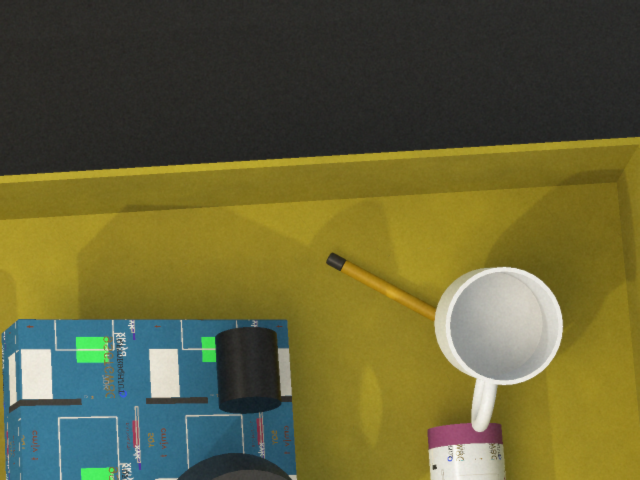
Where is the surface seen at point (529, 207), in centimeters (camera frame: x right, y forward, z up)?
(16.1, 158.8, 2.5)

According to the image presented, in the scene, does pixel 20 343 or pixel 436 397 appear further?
pixel 436 397

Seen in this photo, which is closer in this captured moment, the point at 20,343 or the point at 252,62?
the point at 20,343

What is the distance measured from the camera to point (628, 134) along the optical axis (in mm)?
1602

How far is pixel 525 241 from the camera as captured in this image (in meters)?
1.582

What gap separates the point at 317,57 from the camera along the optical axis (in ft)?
5.300

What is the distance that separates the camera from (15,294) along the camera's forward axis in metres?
1.574

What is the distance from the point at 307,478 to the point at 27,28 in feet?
1.363

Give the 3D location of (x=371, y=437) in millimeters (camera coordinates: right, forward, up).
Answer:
(39, 1551, -148)

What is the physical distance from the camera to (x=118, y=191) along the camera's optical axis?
1519 millimetres

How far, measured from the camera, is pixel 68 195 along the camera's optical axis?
152.1cm

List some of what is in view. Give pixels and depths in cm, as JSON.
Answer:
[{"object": "cylinder", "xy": [248, 370], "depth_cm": 144.8}, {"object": "pen", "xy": [381, 286], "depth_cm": 156.5}]

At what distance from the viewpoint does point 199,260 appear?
5.182 feet

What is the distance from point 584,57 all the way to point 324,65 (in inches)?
8.00

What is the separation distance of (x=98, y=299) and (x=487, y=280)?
0.297 metres

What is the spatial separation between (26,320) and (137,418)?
10.4cm

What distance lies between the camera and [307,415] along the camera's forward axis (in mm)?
1555
